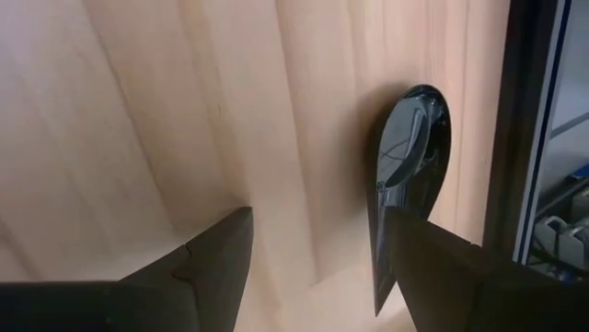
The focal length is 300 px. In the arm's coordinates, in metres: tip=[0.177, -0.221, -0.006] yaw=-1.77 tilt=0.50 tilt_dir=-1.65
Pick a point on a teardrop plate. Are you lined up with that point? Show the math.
Teardrop plate: at (409, 171)
Going straight down, the gripper lands at: (306, 208)
Offset right in the picture ≈ 0.048 m
Offset up in the picture ≈ 0.011 m
Picture right, in the arm's axes = (cos(yaw), sin(yaw)) = (cos(-1.77), sin(-1.77)) = (-0.198, -0.980)
Picture up, in the arm's axes = (-sin(yaw), cos(yaw)) = (0.980, -0.198)
Move = offset right × picture right + offset up × picture up = 0.048 × (-0.198, -0.980) + 0.011 × (0.980, -0.198) = (0.001, -0.049) m
Target = tip + move = (0.177, -0.221) + (0.001, -0.049) = (0.178, -0.270) m
Distance to move = √(0.001² + (-0.049)²) = 0.049 m
Lined up (within 0.02 m)? 0.049 ≥ 0.02, so no
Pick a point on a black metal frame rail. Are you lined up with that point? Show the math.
Black metal frame rail: at (529, 130)
Going straight down, the gripper lands at: (306, 208)
Offset right in the picture ≈ 0.137 m
Offset up in the picture ≈ 0.022 m
Picture right, in the arm's axes = (cos(yaw), sin(yaw)) = (cos(-1.77), sin(-1.77)) = (-0.198, -0.980)
Picture up, in the arm's axes = (-sin(yaw), cos(yaw)) = (0.980, -0.198)
Move = offset right × picture right + offset up × picture up = 0.137 × (-0.198, -0.980) + 0.022 × (0.980, -0.198) = (-0.006, -0.139) m
Target = tip + move = (0.177, -0.221) + (-0.006, -0.139) = (0.171, -0.360) m
Distance to move = √((-0.006)² + (-0.139)²) = 0.139 m
Lined up (within 0.02 m)? 0.139 ≥ 0.02, so no
